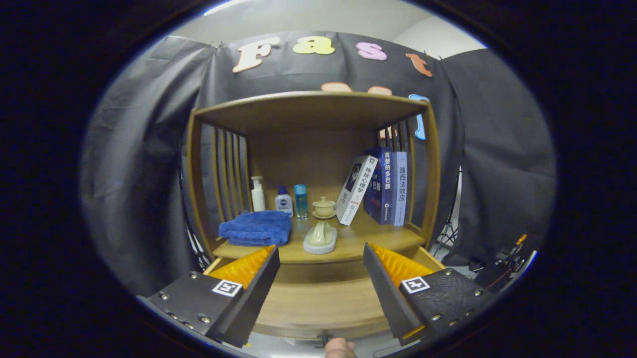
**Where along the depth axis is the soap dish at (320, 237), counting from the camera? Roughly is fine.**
Roughly 349 mm from the viewpoint.

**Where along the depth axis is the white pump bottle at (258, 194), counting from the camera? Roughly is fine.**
Roughly 566 mm from the viewpoint.

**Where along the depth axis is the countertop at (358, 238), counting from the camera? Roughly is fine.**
Roughly 401 mm from the viewpoint.

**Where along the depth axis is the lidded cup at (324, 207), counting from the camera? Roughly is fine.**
Roughly 542 mm from the viewpoint.

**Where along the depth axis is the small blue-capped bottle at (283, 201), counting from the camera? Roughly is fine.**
Roughly 574 mm from the viewpoint.

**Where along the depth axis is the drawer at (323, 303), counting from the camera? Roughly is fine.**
Roughly 282 mm from the viewpoint.

